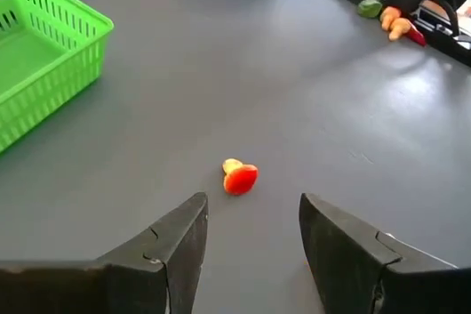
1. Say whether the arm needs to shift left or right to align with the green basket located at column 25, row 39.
left
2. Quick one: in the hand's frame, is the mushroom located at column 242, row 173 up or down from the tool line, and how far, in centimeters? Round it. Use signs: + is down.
3
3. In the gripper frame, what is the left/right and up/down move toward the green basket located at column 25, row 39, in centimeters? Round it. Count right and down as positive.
[-20, -7]
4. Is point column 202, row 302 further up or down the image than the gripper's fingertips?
down
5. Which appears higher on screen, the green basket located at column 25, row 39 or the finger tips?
the green basket located at column 25, row 39
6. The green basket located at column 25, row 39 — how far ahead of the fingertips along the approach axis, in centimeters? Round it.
19
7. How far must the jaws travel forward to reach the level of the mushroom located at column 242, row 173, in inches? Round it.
4
